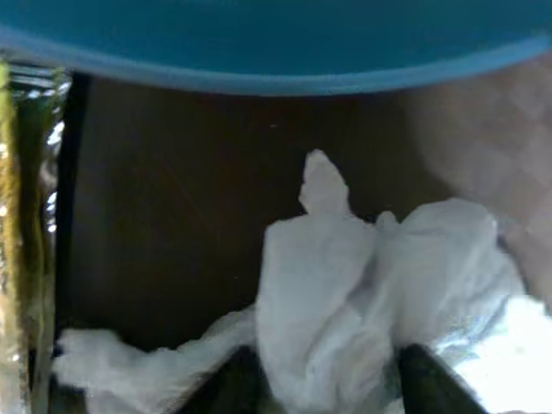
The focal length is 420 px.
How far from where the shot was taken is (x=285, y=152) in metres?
0.100

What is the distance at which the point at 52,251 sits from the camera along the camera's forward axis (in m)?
0.093

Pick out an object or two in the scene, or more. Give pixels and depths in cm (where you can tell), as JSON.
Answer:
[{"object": "brown serving tray", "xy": [182, 205], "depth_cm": 10.0}, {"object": "dark blue plate", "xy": [270, 31]}, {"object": "crumpled white tissue", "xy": [374, 295], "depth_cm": 8.8}]

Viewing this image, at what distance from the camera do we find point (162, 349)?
94 mm

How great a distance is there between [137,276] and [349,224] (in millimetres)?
50

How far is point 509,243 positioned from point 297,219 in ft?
0.185

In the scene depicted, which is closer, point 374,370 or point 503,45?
point 503,45

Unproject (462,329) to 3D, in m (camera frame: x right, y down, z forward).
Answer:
(0.043, 0.028, 0.091)

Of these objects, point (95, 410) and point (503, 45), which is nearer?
point (503, 45)

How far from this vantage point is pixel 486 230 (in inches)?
3.76

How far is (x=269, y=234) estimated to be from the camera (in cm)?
9.7

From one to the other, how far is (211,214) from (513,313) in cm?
7.6

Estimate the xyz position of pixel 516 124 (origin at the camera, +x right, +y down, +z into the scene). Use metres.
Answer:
(0.061, -0.021, 0.101)

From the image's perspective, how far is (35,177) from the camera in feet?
0.296

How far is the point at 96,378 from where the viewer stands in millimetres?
92

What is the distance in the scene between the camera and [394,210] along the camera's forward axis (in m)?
0.101
